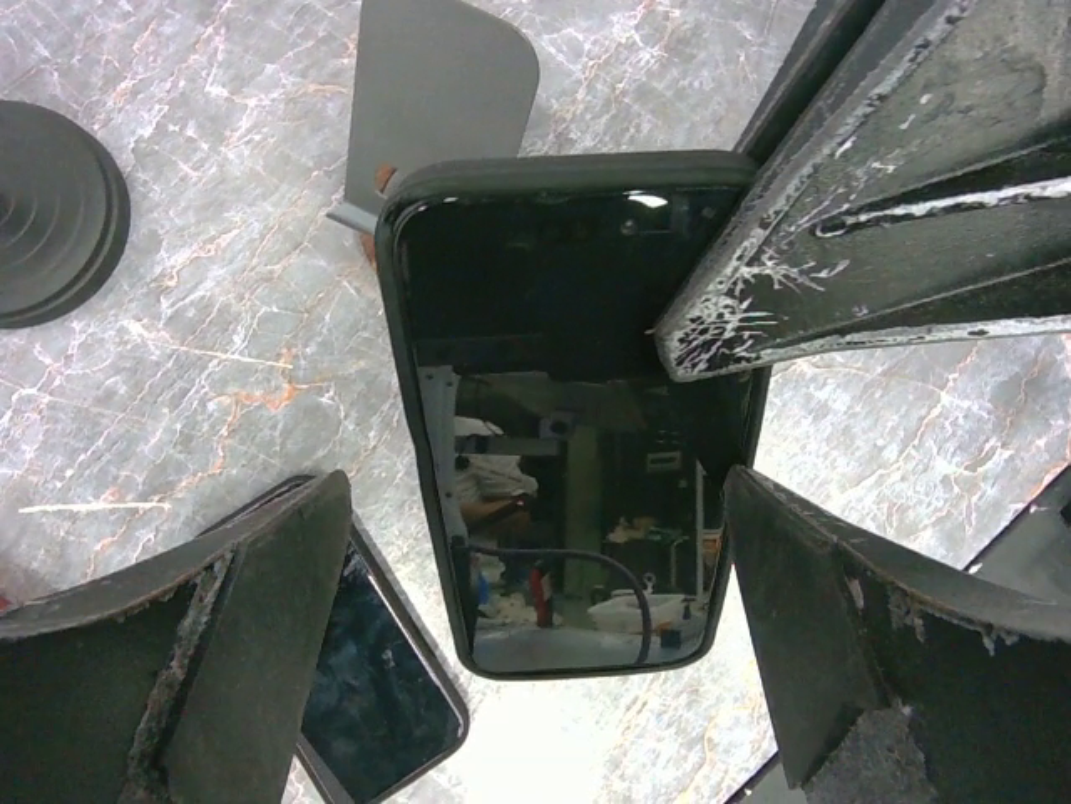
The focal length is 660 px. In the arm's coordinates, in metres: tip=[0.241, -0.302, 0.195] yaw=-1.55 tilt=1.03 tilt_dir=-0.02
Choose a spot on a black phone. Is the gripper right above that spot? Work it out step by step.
Black phone: pixel (569, 402)
Going straight down, the gripper lands at: (537, 486)
Gap right in the image ≈ 0.006 m
Gap up in the image ≈ 0.017 m
Image right, in the arm's axes = (cos(yaw), sin(yaw)) = (cos(-1.55), sin(-1.55)) = (0.021, -1.000)
Image up, in the arm's axes = (-sin(yaw), cos(yaw)) = (1.000, 0.021)
Move = gap right * image right + gap up * image up = 0.006 * (0.021, -1.000) + 0.017 * (1.000, 0.021) = (0.017, -0.006) m
Goal = tip + move = (0.241, -0.302) + (0.017, -0.006) = (0.258, -0.308) m
Distance to move = sqrt(0.017^2 + (-0.006)^2) = 0.018 m
Lined up (within 0.02 m)? 0.018 < 0.02, so yes
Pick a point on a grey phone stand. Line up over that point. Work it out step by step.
Grey phone stand: pixel (439, 101)
Going straight down, the gripper lands at: (537, 486)
Gap right in the image ≈ -0.032 m
Gap up in the image ≈ 0.142 m
Image right, in the arm's axes = (cos(yaw), sin(yaw)) = (cos(-1.55), sin(-1.55)) = (0.021, -1.000)
Image up, in the arm's axes = (-sin(yaw), cos(yaw)) = (1.000, 0.021)
Move = gap right * image right + gap up * image up = -0.032 * (0.021, -1.000) + 0.142 * (1.000, 0.021) = (0.141, 0.035) m
Goal = tip + move = (0.241, -0.302) + (0.141, 0.035) = (0.382, -0.267) m
Distance to move = sqrt(0.141^2 + 0.035^2) = 0.145 m
Lined up before the move (within 0.02 m)? 0.145 >= 0.02, so no
